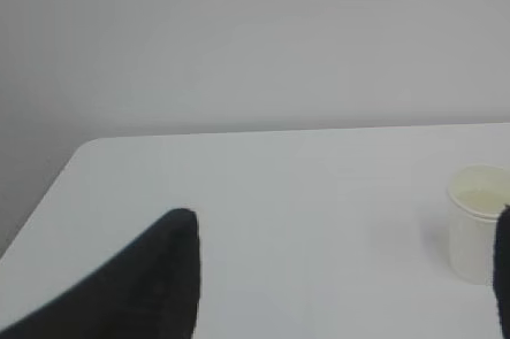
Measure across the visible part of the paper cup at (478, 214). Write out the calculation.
Actual span ≈ 10.0 cm
Endpoints: (454, 269), (499, 168)
Span in the image = √((499 - 454)² + (269 - 168)²) = 111 px
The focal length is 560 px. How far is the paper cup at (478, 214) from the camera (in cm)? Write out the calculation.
Depth = focal length × actual span / span in the image = 560 × 10.0 / 111 = 50.5 cm
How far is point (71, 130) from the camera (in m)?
0.745
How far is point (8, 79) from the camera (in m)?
0.701
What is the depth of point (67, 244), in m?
0.553
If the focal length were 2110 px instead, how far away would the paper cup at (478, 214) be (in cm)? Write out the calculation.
Depth = focal length × actual span / span in the image = 2110 × 10.0 / 111 = 190.1 cm
